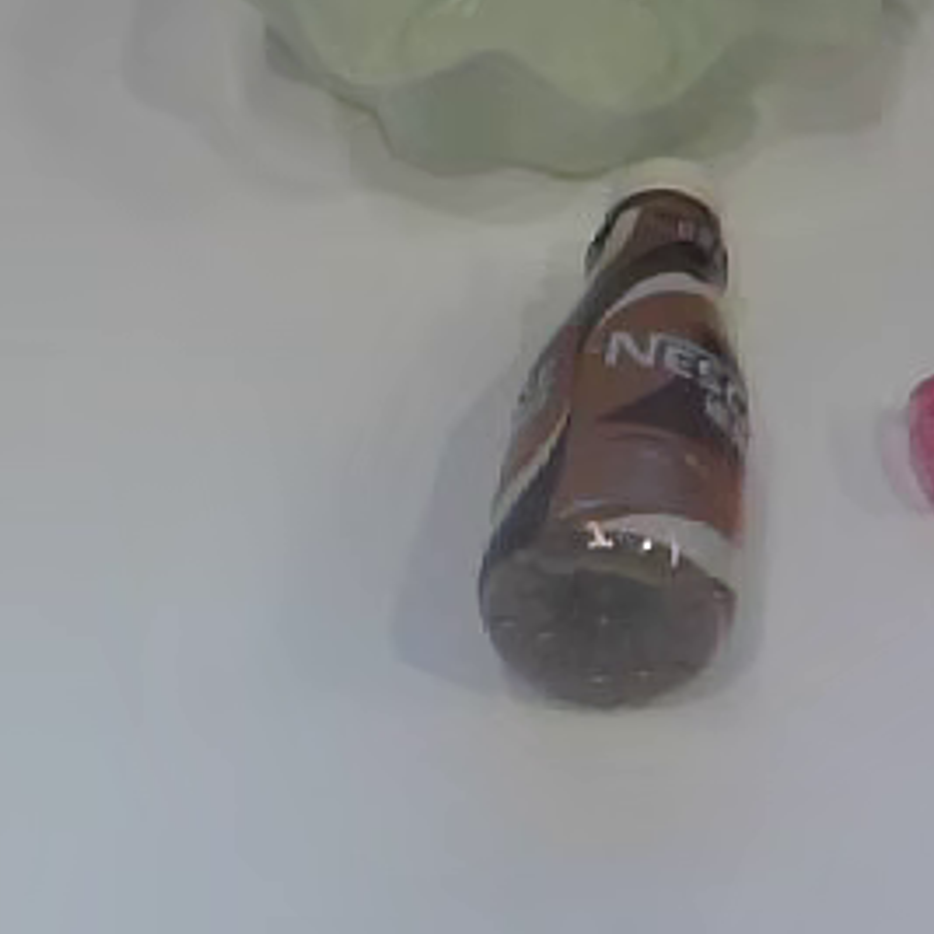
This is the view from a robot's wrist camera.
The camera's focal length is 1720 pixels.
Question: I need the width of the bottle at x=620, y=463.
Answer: Approximately 55 millimetres

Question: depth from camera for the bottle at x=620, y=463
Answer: Approximately 380 millimetres

